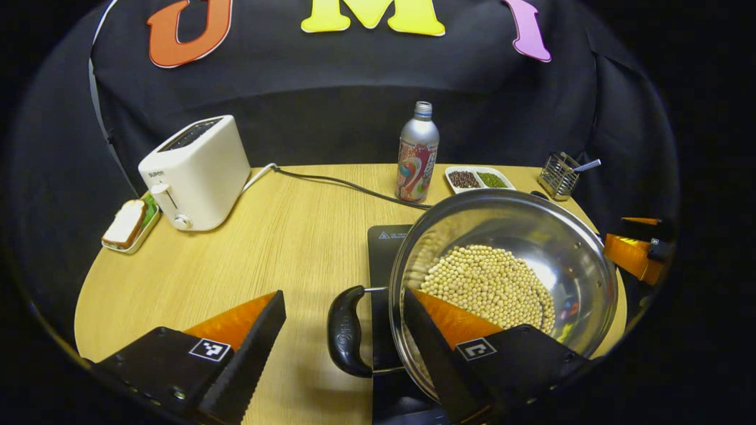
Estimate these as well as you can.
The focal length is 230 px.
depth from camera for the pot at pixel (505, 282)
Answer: 0.18 m
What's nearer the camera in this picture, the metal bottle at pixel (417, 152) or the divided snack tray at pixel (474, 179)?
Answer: the metal bottle
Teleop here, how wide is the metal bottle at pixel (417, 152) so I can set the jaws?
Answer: 0.06 m
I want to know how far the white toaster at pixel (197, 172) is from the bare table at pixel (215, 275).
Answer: 0.18 m
